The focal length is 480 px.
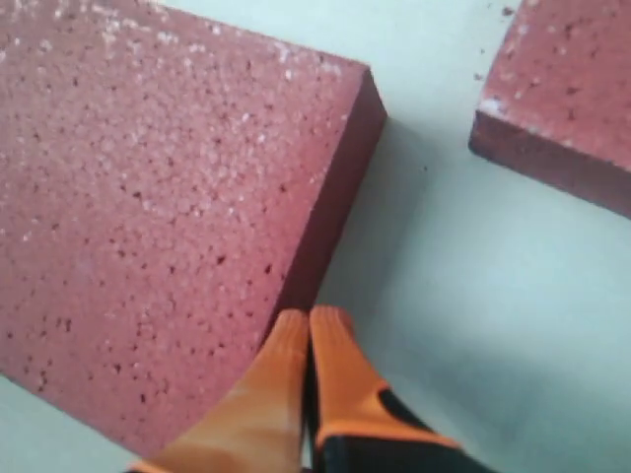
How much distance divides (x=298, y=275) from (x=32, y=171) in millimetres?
86

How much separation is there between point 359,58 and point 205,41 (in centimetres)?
6.1

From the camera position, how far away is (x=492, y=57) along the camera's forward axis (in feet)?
0.544

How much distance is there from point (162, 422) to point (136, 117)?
0.084 metres

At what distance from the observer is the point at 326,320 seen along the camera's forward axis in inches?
4.19

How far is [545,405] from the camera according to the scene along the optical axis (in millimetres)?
152

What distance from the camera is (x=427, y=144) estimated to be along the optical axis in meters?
0.168

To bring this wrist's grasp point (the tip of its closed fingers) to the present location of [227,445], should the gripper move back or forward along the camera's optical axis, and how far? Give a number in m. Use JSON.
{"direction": "back", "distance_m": 0.056}

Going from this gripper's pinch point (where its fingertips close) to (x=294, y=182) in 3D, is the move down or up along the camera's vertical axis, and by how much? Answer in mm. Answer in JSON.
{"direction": "up", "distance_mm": 41}

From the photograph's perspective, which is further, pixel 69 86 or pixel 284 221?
pixel 69 86

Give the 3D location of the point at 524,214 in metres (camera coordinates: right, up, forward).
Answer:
(0.068, 0.001, 0.158)

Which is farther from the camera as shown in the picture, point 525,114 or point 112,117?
point 112,117

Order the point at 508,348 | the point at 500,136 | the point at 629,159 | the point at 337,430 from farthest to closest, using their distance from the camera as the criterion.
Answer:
the point at 508,348 → the point at 500,136 → the point at 629,159 → the point at 337,430

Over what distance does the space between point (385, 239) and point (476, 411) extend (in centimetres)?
6.2

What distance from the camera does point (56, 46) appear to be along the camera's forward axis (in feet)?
0.492

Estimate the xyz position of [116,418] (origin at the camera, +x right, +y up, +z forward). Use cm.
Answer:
(-5.3, -5.4, 13.2)

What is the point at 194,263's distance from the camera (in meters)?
0.131

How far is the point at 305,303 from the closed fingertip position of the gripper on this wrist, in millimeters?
37

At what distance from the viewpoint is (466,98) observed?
0.544 feet

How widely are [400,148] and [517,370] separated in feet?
0.267

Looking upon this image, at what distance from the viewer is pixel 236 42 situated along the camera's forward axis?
0.135 m

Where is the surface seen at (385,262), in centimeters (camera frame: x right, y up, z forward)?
(2.5, -1.6, 16.8)

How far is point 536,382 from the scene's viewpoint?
153 mm

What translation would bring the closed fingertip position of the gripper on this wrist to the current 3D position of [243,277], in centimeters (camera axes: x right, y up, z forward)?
(-1.8, 1.6, 0.7)

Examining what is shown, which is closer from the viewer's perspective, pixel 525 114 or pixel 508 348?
pixel 525 114

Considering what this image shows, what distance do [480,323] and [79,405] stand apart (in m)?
0.122

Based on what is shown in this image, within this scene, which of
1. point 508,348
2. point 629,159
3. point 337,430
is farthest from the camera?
point 508,348
